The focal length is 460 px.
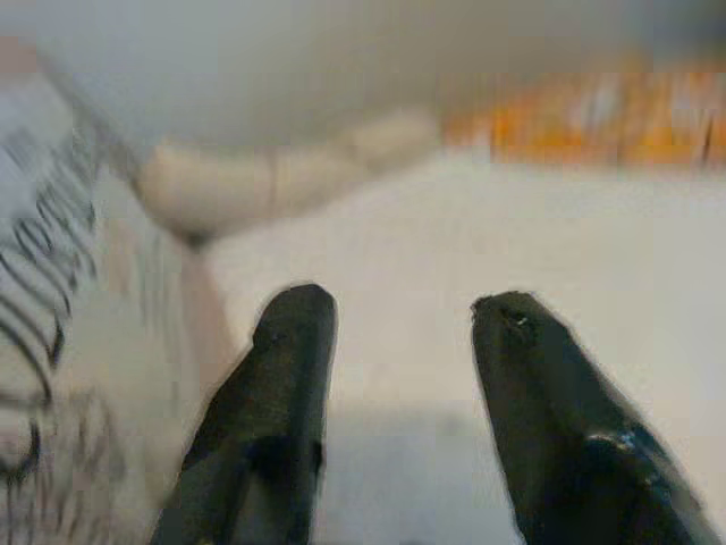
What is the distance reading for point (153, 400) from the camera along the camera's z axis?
0.311 metres

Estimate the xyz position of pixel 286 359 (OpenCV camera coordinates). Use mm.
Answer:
(-12, 13, 72)

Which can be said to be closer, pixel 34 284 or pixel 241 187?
pixel 34 284

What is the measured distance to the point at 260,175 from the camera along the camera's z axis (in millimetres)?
1005

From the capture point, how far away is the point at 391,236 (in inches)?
33.95

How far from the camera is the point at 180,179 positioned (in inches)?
36.21

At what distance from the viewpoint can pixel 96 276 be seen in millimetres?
363

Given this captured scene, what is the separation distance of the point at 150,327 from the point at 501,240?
0.561 m

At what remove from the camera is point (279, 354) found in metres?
0.073

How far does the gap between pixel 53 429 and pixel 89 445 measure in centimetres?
2.0

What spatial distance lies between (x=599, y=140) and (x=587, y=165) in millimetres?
74

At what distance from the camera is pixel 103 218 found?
0.492 metres

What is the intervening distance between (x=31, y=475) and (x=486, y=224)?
0.748 m

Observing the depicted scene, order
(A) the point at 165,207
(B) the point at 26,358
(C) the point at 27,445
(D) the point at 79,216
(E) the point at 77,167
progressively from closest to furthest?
1. (C) the point at 27,445
2. (B) the point at 26,358
3. (D) the point at 79,216
4. (E) the point at 77,167
5. (A) the point at 165,207

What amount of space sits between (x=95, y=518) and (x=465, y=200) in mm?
824

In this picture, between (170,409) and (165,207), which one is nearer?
(170,409)

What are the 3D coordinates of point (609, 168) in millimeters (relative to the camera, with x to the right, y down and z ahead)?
(470, -205, 899)

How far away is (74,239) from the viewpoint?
369mm

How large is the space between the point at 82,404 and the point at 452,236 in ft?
2.181

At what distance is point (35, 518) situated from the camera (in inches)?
6.64

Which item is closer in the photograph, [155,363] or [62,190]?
[155,363]

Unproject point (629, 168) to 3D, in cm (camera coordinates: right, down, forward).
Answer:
(49.8, -20.1, 88.2)

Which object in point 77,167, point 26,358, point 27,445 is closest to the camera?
point 27,445
